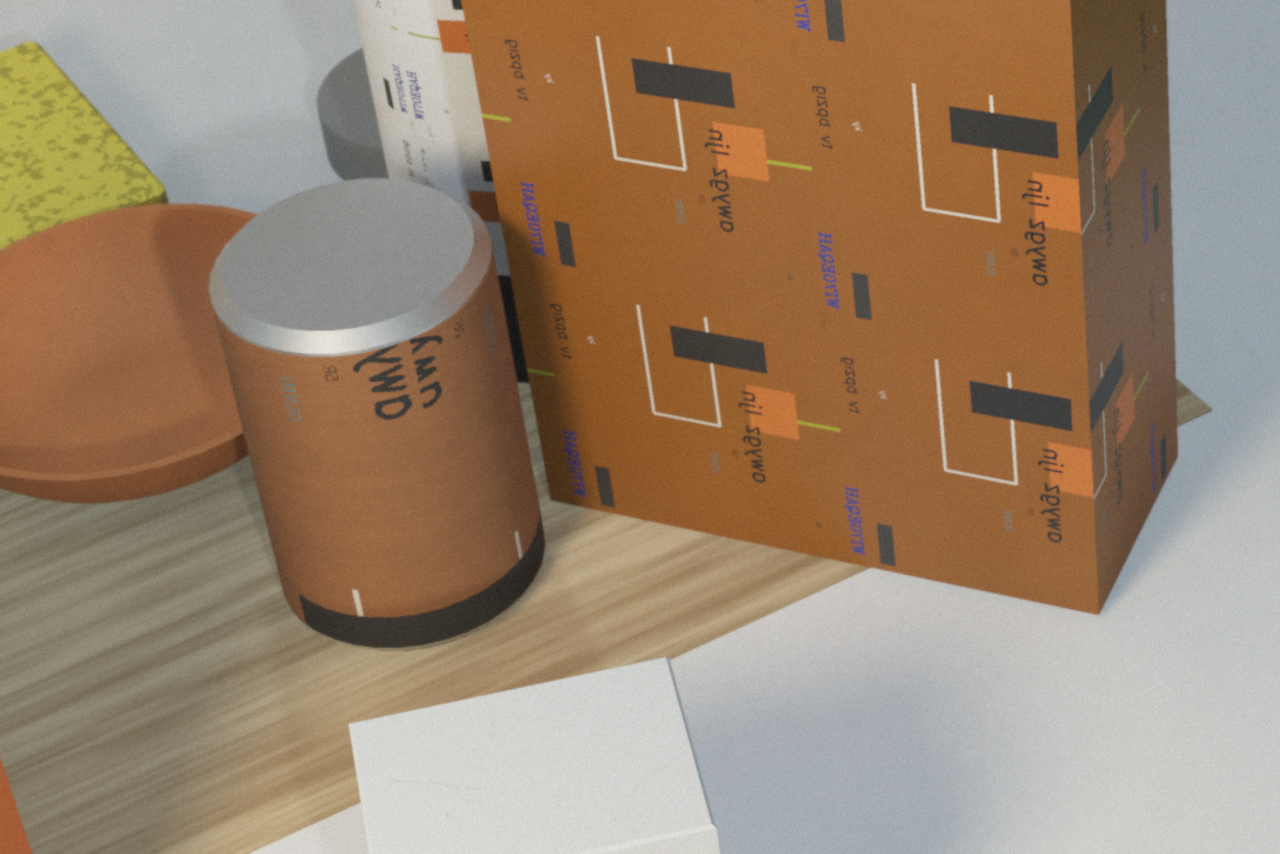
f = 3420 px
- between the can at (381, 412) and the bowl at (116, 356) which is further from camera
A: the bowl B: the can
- A
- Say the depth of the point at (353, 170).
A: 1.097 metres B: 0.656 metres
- A
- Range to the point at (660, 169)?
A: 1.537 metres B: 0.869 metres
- B
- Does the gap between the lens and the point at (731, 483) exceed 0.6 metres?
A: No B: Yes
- B
